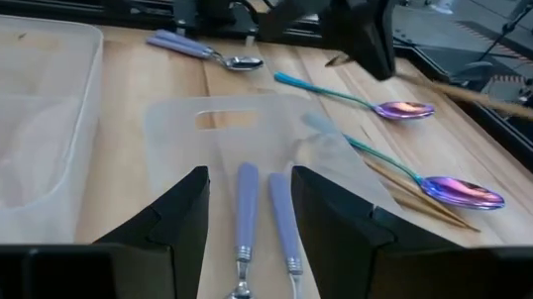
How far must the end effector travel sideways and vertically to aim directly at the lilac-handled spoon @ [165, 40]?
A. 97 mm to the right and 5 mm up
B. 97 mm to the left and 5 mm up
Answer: B
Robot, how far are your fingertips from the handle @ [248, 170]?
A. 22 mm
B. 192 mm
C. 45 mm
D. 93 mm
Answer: B
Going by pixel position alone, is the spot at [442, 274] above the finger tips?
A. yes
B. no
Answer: B
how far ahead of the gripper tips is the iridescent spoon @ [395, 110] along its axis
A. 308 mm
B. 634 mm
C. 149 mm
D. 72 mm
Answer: A
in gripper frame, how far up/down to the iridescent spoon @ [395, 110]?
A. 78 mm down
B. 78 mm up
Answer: A
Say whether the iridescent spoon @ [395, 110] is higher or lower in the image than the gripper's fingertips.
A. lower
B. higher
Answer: B
